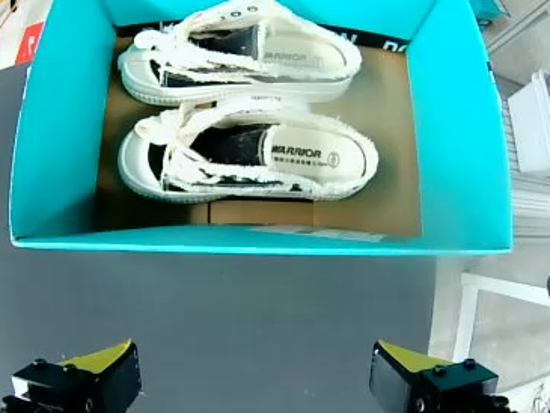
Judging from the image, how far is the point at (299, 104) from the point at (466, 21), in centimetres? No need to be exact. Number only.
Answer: 21
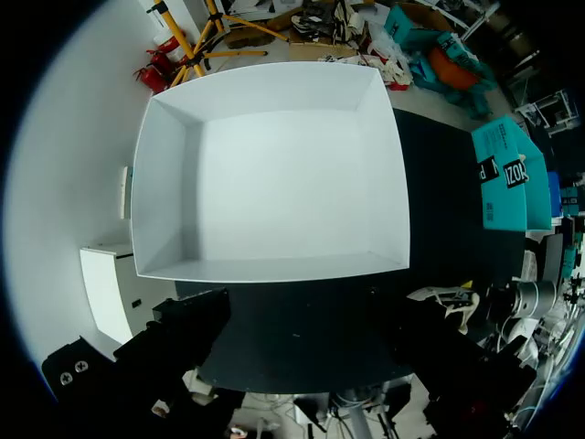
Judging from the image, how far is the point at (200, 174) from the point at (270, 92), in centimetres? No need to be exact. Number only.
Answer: 21
